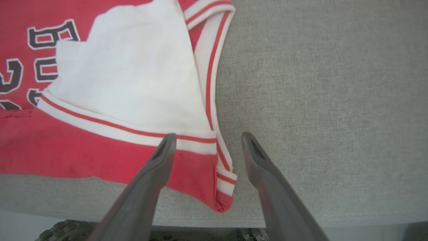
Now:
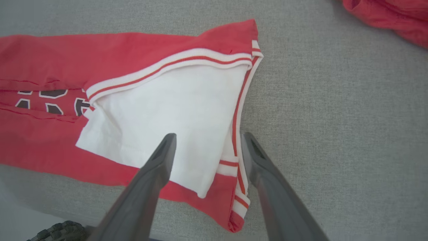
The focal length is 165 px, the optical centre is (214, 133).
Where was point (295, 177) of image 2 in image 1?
[284, 142]
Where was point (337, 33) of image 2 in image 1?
out of view
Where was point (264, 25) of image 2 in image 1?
out of view
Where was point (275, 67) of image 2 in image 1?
[250, 17]
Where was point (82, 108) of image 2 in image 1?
[35, 99]
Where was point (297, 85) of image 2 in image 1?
[278, 35]
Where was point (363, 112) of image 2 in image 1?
[355, 58]
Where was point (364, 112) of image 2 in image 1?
[357, 58]
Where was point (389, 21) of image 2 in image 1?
out of view
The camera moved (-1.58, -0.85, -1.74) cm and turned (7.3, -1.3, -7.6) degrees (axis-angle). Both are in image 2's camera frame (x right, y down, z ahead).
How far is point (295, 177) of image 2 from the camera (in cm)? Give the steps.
Match in image 1: (284, 142)
Lens distortion: small
With the camera's turn undone = (284, 142) rotated by (-7.3, 1.3, 7.6) degrees = (287, 173)
Shift in x = 287 - 295 = -8 px, too small to triangulate
Depth ≈ 15.0 cm
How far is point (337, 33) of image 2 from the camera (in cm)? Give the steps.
Match in image 1: out of view, so can't triangulate
Depth ≈ 16.6 cm
